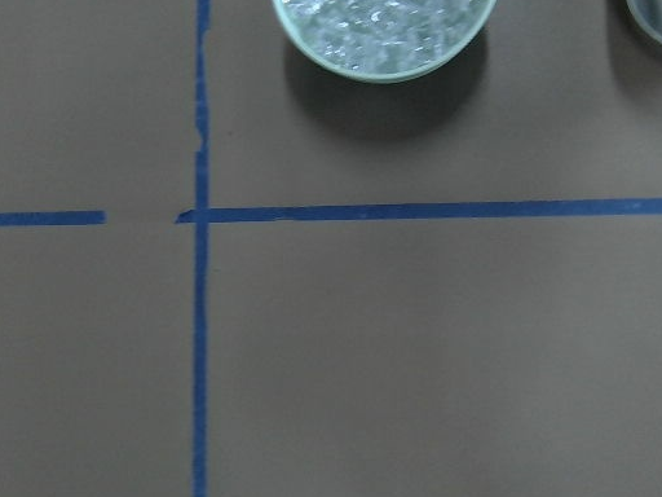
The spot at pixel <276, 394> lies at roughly 40.2 centimetres from the camera.
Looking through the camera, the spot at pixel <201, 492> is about 40.9 centimetres away.
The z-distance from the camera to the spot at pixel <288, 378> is 40.0 centimetres.
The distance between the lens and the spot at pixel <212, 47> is 41.8 centimetres.
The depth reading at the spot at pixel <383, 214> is 39.3 centimetres.
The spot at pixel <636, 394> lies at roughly 36.2 centimetres from the camera.
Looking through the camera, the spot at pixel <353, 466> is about 39.1 centimetres away.
